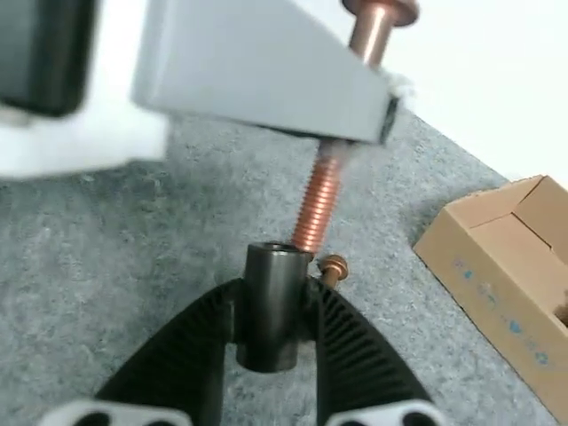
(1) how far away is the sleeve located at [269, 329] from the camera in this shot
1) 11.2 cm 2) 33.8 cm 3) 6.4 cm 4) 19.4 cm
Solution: 1)
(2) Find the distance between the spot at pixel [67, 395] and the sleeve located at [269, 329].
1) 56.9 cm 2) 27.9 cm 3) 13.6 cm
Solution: 3)
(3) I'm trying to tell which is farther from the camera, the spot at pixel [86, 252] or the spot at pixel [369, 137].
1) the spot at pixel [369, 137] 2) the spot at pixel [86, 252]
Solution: 2)
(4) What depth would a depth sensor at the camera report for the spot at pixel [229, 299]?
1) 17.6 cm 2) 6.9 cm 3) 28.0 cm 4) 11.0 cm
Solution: 4)
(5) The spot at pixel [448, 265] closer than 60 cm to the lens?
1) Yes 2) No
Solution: 1)
